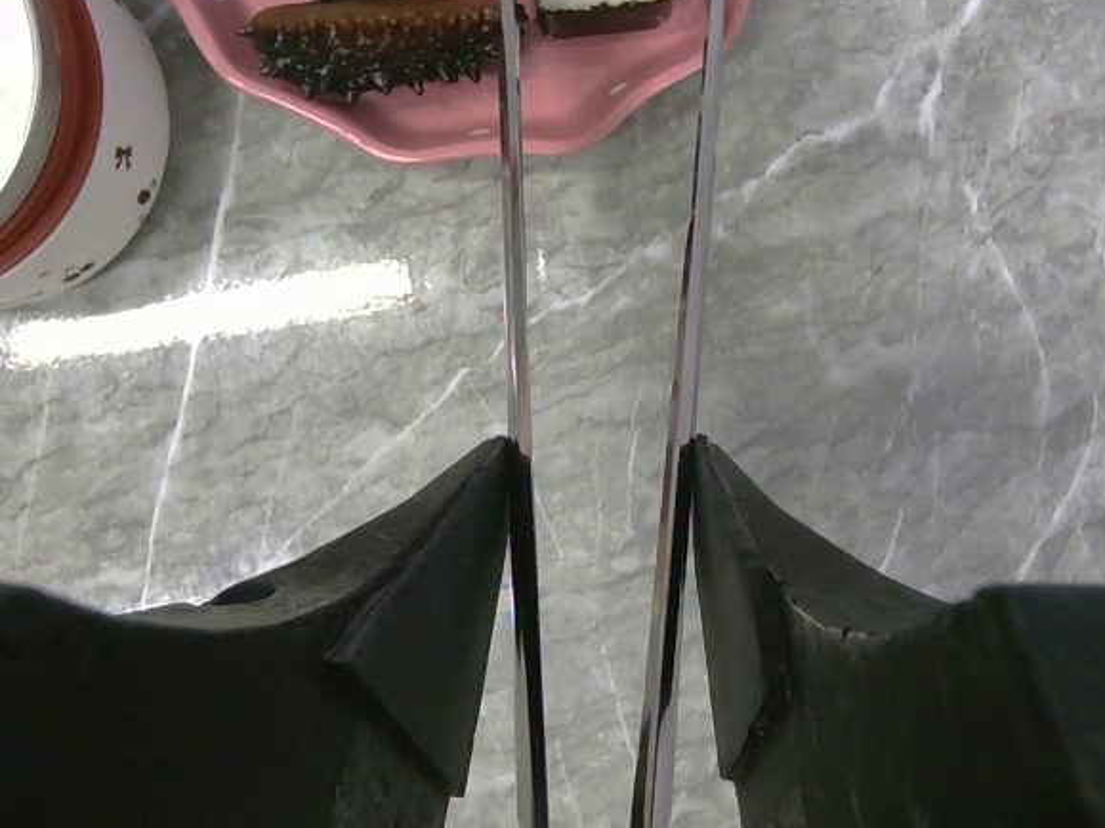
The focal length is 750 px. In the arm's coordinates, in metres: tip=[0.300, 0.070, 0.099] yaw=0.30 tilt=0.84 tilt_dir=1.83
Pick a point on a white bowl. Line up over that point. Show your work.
White bowl: at (67, 123)
Going straight down, the gripper lands at: (600, 411)
Error right in the image ≈ -0.130 m
Error up in the image ≈ 0.078 m
Image right, in the arm's axes = (cos(yaw), sin(yaw)) = (cos(0.30), sin(0.30)) = (0.955, 0.296)
Image up, in the arm's axes = (-sin(yaw), cos(yaw)) = (-0.296, 0.955)
Move = error right · image right + error up · image up = -0.130 · (0.955, 0.296) + 0.078 · (-0.296, 0.955) = (-0.147, 0.036) m
Target = tip + move = (0.300, 0.070) + (-0.147, 0.036) = (0.153, 0.106) m
Distance to move = √((-0.147)² + 0.036²) = 0.151 m
Lined up already (within 0.02 m)? 0.151 ≥ 0.02, so no
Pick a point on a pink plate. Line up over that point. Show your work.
Pink plate: at (457, 115)
Going straight down, the gripper lands at: (600, 411)
Error right in the image ≈ -0.043 m
Error up in the image ≈ 0.092 m
Image right, in the arm's axes = (cos(yaw), sin(yaw)) = (cos(0.30), sin(0.30)) = (0.955, 0.296)
Image up, in the arm's axes = (-sin(yaw), cos(yaw)) = (-0.296, 0.955)
Move = error right · image right + error up · image up = -0.043 · (0.955, 0.296) + 0.092 · (-0.296, 0.955) = (-0.068, 0.075) m
Target = tip + move = (0.300, 0.070) + (-0.068, 0.075) = (0.232, 0.145) m
Distance to move = √((-0.068)² + 0.075²) = 0.101 m
Lined up already (within 0.02 m)? 0.101 ≥ 0.02, so no
